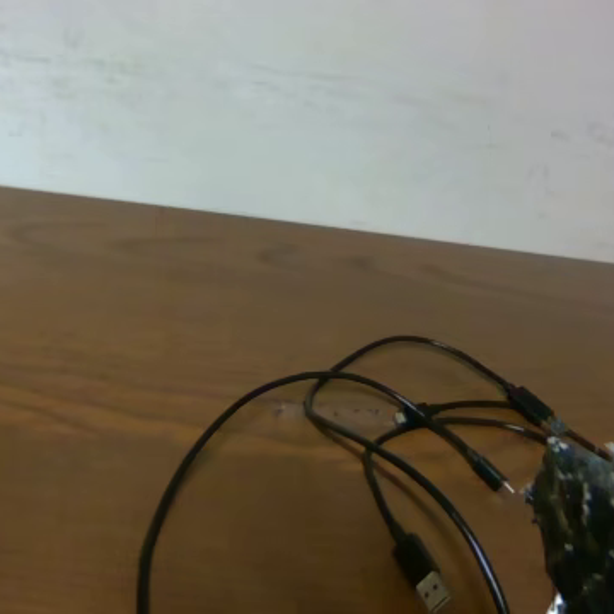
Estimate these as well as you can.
### sideways offset the black USB plug @ (411, 553) vs gripper
Right by 7.9 centimeters.

### In the approach direction, what's the distance between the fingertips and the black USB plug @ (411, 553)?
Approximately 12.1 centimeters.

### Wrist camera view: which way, up or down, to aim the gripper at the black USB plug @ (411, 553)?
Down.

